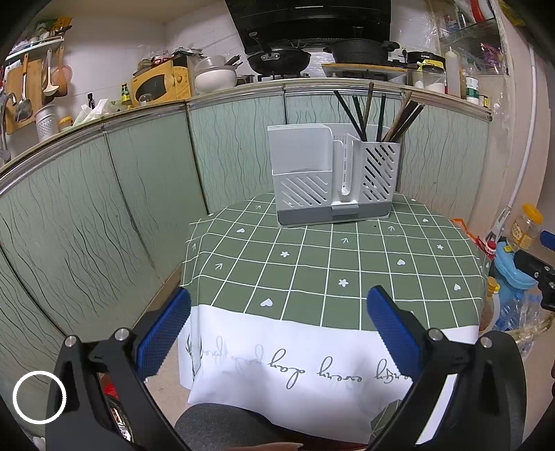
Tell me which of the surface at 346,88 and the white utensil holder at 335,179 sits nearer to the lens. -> white utensil holder at 335,179
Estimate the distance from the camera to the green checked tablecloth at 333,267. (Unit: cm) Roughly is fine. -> 31
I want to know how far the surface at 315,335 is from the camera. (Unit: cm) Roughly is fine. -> 22
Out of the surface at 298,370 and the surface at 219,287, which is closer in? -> surface at 298,370
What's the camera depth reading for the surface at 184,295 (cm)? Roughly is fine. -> 10
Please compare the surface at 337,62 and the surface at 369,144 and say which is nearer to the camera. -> surface at 369,144
